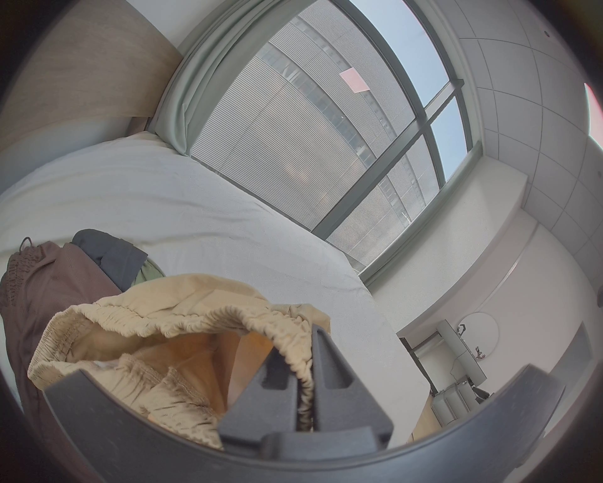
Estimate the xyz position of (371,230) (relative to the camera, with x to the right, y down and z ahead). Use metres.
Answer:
(0.786, -0.131, 1.744)

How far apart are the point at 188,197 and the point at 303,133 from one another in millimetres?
915

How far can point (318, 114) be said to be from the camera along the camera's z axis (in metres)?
0.98

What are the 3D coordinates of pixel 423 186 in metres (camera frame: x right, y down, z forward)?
(1.483, -0.672, 1.623)

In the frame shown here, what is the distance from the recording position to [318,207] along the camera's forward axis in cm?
149.9

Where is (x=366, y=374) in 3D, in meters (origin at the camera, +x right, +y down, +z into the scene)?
(0.236, 0.480, 0.462)

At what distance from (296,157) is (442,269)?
200.4cm

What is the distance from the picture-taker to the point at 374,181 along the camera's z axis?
1358mm

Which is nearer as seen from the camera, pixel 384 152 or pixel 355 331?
pixel 355 331

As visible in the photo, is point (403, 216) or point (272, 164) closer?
point (272, 164)

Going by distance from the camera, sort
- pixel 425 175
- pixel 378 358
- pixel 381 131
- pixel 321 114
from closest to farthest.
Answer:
1. pixel 378 358
2. pixel 321 114
3. pixel 381 131
4. pixel 425 175

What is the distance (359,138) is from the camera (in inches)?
46.93

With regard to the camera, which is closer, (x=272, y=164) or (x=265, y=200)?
(x=272, y=164)

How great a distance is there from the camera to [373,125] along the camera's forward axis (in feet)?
3.76

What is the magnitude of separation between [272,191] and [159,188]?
88.4 centimetres

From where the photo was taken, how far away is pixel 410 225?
1.81 metres

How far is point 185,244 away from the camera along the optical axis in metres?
0.38

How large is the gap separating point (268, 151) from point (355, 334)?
4.006 feet

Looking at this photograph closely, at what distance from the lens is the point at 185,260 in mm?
352

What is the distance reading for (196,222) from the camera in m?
0.48

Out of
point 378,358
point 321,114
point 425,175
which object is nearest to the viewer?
point 378,358

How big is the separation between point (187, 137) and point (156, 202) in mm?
657

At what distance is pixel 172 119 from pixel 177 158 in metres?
0.23
